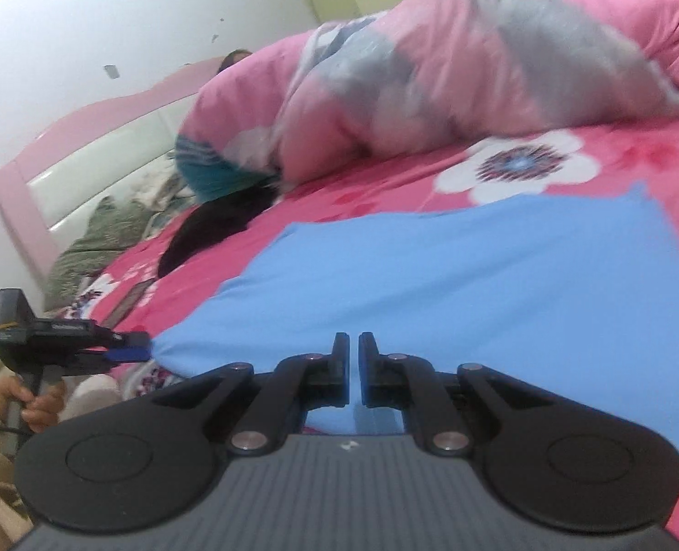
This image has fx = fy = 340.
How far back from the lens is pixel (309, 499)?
1.7 inches.
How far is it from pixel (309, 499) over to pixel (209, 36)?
77.7 inches.
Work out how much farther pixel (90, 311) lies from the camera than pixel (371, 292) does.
11.9 inches.
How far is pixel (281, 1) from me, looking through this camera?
67.8 inches.
